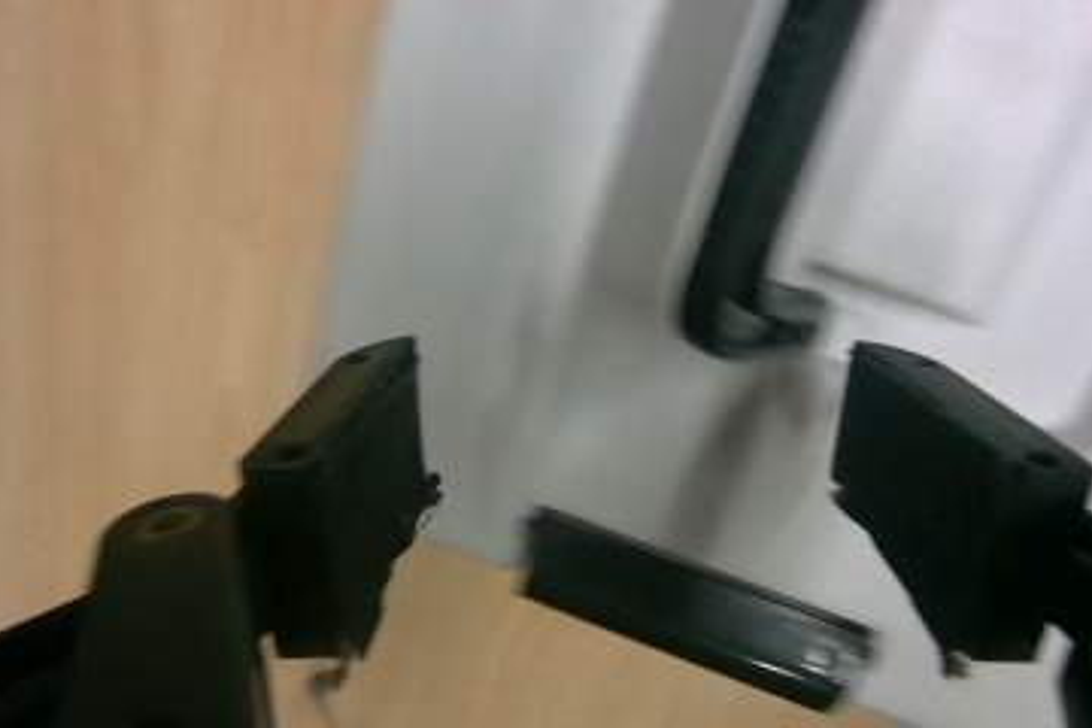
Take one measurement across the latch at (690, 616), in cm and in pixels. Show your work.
Real span ≈ 1.7 cm
Edges: (676, 655), (708, 570)
Span in pixels = √((708 - 676)² + (655 - 570)²) = 91 px
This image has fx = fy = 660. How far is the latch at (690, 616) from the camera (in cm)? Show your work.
Depth = focal length · real span / span in pixels = 660 · 1.7 / 91 = 12.3 cm
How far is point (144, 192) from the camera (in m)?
0.282
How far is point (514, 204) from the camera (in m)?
0.255
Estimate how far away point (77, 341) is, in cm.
30.7
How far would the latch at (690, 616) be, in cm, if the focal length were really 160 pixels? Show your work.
Depth = focal length · real span / span in pixels = 160 · 1.7 / 91 = 3.0 cm
